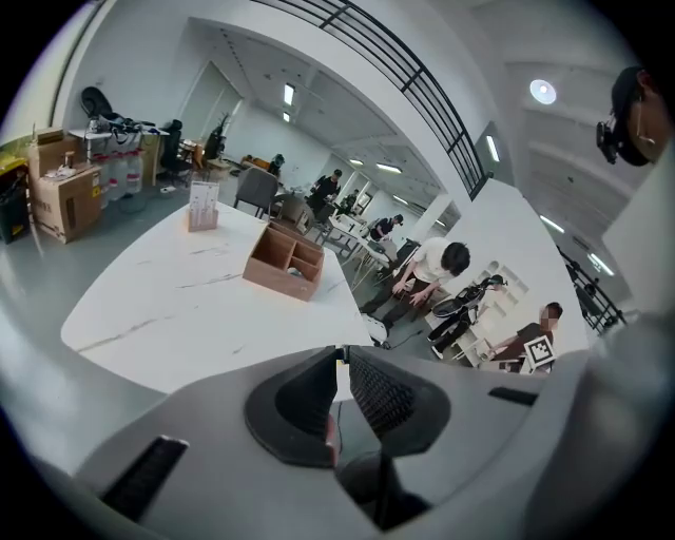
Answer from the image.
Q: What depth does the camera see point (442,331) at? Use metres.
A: 2.352 metres
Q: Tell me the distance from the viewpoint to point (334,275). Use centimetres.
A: 68.7 centimetres
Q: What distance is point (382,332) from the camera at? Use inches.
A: 56.3 inches
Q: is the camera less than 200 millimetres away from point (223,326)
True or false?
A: False
